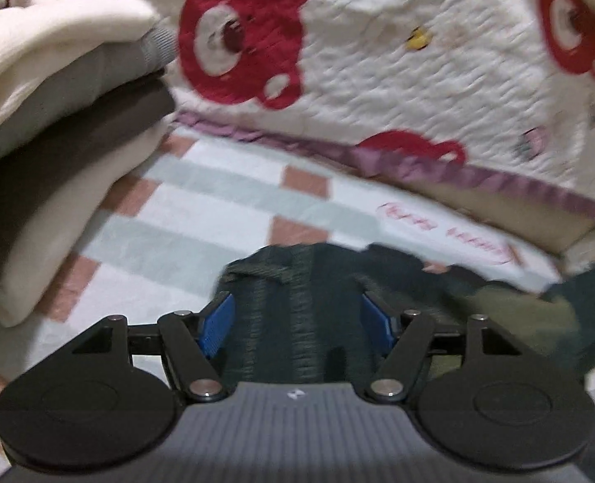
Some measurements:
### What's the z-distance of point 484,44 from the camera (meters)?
I'd estimate 0.350 meters.

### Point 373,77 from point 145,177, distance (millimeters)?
Around 353 millimeters, point to point.

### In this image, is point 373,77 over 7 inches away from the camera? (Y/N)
Y.

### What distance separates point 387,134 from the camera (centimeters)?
Depth: 46.4 centimeters.

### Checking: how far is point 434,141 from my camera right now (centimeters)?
45.9 centimeters, roughly.

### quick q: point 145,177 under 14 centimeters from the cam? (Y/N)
N.

